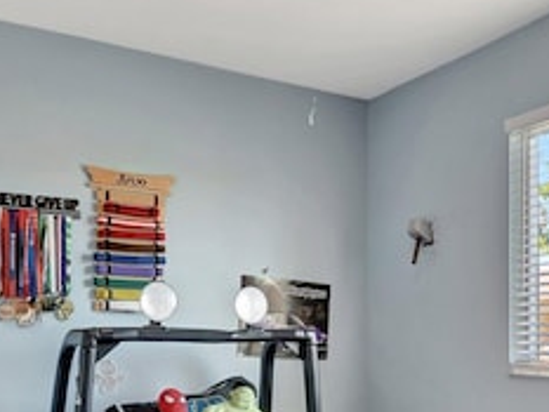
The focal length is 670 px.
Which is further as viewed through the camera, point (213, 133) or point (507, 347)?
point (213, 133)

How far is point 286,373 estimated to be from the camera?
12.7 feet

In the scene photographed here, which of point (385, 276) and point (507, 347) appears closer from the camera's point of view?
point (507, 347)

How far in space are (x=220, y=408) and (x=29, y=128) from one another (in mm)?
1674

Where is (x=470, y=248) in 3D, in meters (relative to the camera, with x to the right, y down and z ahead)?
(1.03, 0.24, 3.50)

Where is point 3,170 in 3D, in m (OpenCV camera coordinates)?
(-1.29, -0.14, 3.28)

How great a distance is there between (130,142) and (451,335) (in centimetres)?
199

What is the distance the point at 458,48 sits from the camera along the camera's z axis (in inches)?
143

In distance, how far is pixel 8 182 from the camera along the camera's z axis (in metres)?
3.28

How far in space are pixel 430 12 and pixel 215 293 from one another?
1771 millimetres

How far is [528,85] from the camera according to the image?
3.31m

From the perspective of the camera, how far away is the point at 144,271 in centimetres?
348

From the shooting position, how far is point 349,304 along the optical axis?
4141mm

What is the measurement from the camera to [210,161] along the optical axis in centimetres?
383

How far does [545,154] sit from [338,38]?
1172mm

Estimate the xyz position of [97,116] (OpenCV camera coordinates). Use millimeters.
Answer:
(-903, -427, 3559)

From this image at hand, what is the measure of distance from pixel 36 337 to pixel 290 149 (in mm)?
1831

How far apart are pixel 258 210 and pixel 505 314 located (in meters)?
1.50

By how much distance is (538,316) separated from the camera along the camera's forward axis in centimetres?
310

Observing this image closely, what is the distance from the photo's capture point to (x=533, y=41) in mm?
3317
